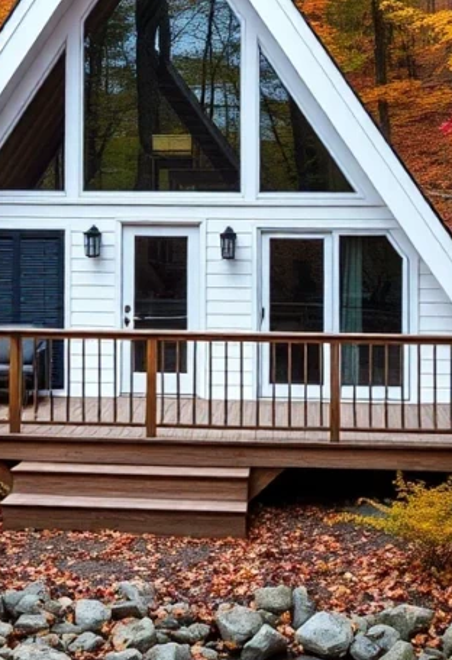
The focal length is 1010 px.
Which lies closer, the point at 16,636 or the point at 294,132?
the point at 16,636

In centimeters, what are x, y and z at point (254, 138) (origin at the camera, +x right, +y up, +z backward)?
(30, 200, -1041)

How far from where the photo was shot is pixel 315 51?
31.6ft

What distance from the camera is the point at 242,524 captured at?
8829mm

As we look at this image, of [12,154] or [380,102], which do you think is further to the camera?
[380,102]

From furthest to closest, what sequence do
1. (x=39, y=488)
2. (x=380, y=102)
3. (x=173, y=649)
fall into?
(x=380, y=102) → (x=39, y=488) → (x=173, y=649)

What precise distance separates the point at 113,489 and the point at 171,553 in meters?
0.92

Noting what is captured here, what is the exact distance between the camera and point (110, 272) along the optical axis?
34.8ft

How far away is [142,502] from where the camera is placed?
29.3 ft

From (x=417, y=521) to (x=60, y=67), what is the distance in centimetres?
590

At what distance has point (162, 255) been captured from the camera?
10638mm

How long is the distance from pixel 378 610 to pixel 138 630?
1707 millimetres

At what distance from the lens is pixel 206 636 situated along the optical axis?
734 centimetres

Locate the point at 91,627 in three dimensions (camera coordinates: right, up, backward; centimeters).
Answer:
(-94, -204, -733)

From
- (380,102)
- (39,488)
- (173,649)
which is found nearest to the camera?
(173,649)

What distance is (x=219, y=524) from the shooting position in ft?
29.0

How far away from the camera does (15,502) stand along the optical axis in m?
8.92

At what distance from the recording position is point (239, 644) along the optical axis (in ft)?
23.7

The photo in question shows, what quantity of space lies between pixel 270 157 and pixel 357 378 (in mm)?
2430

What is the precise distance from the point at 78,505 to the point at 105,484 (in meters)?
0.37

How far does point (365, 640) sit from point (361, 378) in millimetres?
3845

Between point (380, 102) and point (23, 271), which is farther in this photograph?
point (380, 102)

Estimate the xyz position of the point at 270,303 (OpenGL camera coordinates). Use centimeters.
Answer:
(45, 29, -1059)
